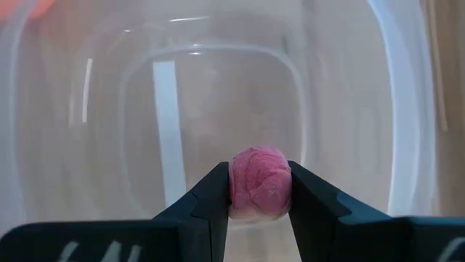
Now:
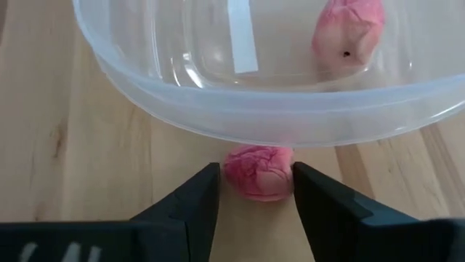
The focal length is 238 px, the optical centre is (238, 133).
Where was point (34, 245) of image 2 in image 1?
on the gripper
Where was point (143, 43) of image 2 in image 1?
[79, 166]
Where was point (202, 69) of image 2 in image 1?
[139, 197]
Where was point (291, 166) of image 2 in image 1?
on the gripper
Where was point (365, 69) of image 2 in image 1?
hidden
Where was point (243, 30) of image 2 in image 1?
[176, 157]
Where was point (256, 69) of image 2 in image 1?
hidden
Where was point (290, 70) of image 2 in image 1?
hidden
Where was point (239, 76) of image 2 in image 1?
hidden
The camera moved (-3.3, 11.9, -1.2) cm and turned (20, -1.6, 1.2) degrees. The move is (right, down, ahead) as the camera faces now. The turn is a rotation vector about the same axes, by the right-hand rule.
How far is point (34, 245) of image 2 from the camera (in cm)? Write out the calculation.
In image 1: it moves with the camera, so can't triangulate
Depth by eye ≈ 3.6 cm
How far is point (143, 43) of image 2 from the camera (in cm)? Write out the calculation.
In image 1: (79, 166)
Lens distortion: small
Without the rotation = (79, 166) rotated by (-20, 1.6, -1.2) degrees = (72, 261)
Shift in y = 261 - 43 = 218 px
Pixels from centre = 261 - 133 = 128 px
Depth = (focal length * move down - pixels from centre * move ahead) / shift = (238 * 11.9 - 128 * (-1.2)) / 218 = (2832.2 - (-153.6)) / 218 = 2985.8 / 218 = 13.7 cm
